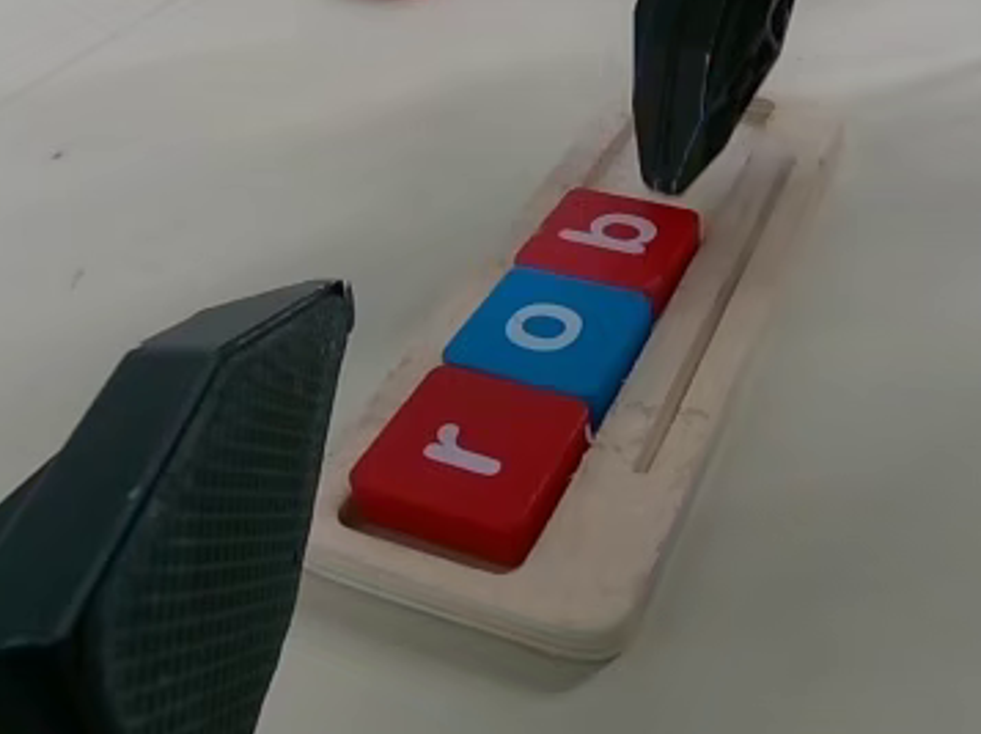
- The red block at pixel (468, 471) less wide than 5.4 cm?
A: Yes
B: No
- A
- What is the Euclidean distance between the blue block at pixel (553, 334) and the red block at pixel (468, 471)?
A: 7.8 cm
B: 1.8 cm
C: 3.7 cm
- C
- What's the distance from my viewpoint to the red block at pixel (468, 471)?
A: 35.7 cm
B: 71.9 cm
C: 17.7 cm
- C
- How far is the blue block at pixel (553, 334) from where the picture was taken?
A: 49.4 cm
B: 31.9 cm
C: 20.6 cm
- C
